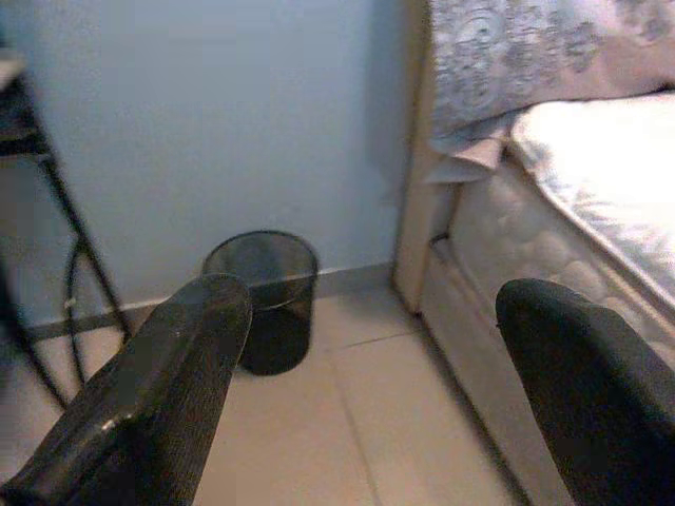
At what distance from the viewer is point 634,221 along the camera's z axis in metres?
0.56

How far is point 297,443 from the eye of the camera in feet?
2.97

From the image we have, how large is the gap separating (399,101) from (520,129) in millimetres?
301

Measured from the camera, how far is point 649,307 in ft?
1.73

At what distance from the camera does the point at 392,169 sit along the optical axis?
40.60 inches

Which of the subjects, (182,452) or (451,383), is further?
(451,383)

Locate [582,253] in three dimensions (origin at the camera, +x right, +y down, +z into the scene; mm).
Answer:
(347, 2, 613)

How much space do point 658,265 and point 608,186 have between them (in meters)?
0.14

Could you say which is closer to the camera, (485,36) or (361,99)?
(485,36)

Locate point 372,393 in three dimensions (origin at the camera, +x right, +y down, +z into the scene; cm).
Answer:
(7.5, 32.1, 97.7)

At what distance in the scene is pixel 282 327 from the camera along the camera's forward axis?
0.95 meters

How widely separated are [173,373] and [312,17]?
873mm

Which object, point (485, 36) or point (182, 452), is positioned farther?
point (485, 36)

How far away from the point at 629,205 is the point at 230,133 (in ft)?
2.32

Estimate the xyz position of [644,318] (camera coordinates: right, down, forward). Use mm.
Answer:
(379, 83, 532)

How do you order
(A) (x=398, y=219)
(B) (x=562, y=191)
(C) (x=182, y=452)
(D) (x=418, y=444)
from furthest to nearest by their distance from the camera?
(A) (x=398, y=219), (D) (x=418, y=444), (B) (x=562, y=191), (C) (x=182, y=452)

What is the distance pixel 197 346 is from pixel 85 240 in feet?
3.03

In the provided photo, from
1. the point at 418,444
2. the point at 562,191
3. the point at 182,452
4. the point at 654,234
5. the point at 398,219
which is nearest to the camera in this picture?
the point at 182,452

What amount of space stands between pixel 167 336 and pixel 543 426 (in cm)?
7.2

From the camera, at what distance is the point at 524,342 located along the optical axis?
9.1 cm

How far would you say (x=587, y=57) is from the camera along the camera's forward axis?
2.335 feet

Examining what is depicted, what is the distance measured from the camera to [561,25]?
68.2 cm

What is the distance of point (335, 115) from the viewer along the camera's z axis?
0.92 m
